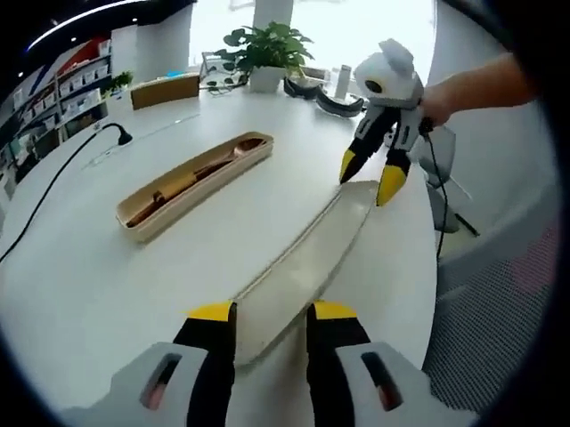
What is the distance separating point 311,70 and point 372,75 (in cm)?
183.0

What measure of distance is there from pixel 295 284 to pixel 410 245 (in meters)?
0.166

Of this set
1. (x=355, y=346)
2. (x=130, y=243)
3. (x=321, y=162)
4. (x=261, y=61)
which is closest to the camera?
(x=355, y=346)

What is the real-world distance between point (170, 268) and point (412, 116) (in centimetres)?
29.7

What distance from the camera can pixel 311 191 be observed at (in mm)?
233

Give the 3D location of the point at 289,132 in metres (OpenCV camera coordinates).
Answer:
(0.023, -0.170, 0.363)

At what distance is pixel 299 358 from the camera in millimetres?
104

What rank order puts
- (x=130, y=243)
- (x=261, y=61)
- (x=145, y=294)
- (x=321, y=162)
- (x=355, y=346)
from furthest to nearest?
1. (x=261, y=61)
2. (x=321, y=162)
3. (x=130, y=243)
4. (x=145, y=294)
5. (x=355, y=346)

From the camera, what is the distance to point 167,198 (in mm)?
173

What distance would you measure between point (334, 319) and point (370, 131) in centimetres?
23.5

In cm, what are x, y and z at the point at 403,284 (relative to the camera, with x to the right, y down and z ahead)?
(13.1, 7.2, 15.3)

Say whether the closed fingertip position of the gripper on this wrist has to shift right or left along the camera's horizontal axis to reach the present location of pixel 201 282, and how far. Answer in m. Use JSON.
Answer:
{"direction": "left", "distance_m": 0.058}

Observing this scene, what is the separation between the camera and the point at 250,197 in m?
0.211

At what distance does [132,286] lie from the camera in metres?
0.118

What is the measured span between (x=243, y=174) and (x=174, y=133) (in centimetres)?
22.5

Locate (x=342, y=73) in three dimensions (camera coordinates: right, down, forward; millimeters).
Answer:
(360, -788, 780)

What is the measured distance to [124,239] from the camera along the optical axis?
146 millimetres

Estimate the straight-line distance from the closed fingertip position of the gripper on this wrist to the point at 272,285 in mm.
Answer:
12

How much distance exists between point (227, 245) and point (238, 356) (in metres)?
0.097

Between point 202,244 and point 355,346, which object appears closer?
point 355,346

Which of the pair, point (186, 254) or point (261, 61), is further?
point (261, 61)

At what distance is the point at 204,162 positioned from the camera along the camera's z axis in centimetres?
22.3

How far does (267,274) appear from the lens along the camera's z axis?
0.148 metres

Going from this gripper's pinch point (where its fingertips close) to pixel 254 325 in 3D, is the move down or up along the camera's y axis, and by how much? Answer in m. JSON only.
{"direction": "down", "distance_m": 0.020}

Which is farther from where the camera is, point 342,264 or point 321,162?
point 321,162

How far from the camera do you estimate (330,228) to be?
189 millimetres

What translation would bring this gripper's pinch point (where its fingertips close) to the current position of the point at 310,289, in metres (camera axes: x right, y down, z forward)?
(0.026, 0.003, 0.001)
